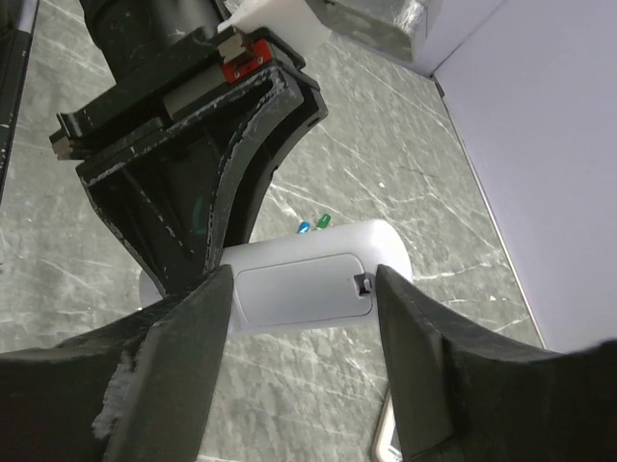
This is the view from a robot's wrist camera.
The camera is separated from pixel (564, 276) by 62.9 cm.
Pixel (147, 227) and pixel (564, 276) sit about 67.8 cm from each other.
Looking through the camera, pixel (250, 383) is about 33.1 cm away.
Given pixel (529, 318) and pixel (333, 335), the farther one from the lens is pixel (529, 318).
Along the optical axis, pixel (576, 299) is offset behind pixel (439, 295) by 8.6 cm.
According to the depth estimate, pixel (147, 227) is 17.0 cm from the camera.
